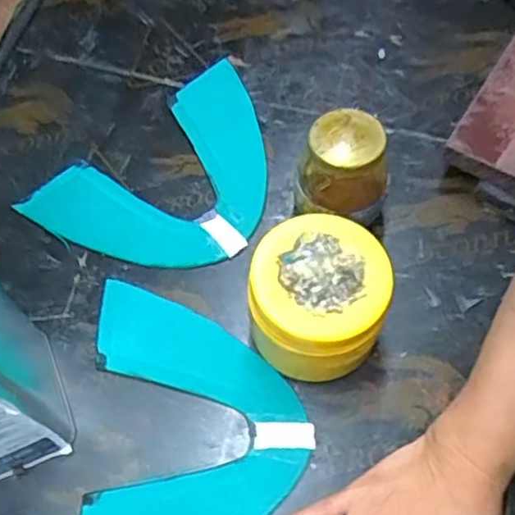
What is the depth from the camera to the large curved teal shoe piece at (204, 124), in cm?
57.3
